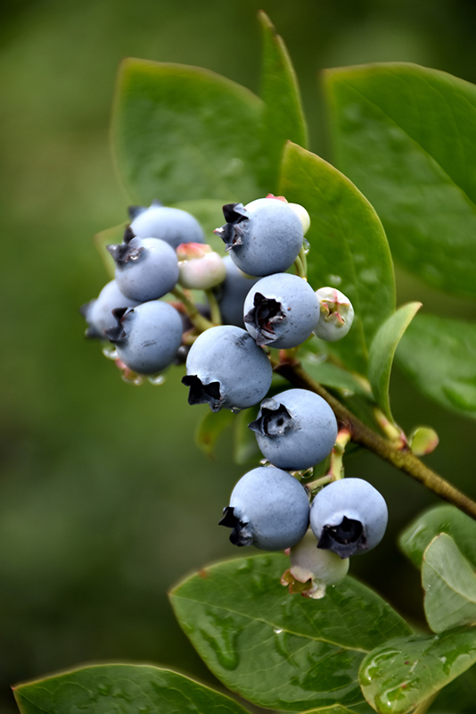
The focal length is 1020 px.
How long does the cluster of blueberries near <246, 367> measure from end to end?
It's 0.069 m long.
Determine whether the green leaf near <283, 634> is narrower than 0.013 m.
Nope.
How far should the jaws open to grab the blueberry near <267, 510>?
Maybe 0.015 m.
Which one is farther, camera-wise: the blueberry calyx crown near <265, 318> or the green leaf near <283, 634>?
Looks like the green leaf.
